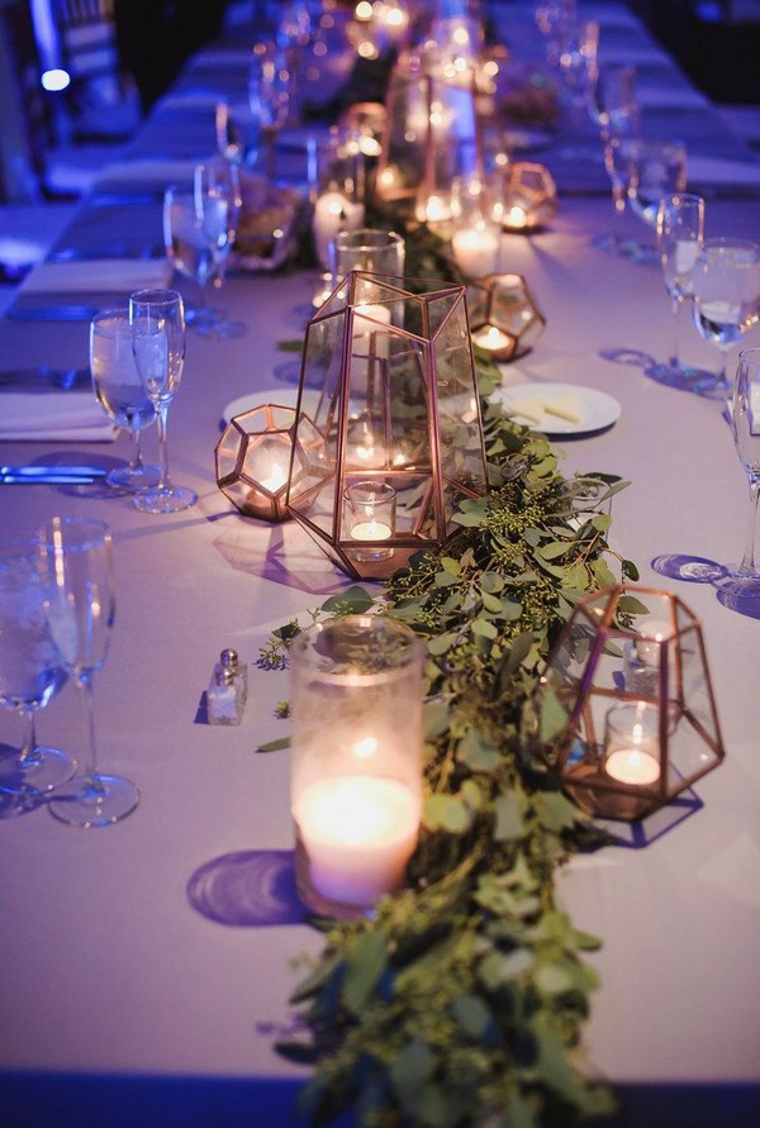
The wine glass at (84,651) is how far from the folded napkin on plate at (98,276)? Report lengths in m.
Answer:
1.32
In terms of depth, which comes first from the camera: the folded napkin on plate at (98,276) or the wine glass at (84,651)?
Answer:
wine glass
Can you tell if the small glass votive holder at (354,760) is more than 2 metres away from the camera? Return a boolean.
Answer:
False
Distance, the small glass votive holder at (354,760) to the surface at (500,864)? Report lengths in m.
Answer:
0.12
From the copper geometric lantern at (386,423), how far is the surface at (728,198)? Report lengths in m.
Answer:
1.56
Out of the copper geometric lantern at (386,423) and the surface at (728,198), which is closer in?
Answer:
copper geometric lantern at (386,423)
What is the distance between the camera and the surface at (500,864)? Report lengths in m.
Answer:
1.33
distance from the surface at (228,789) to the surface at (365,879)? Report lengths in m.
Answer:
0.19
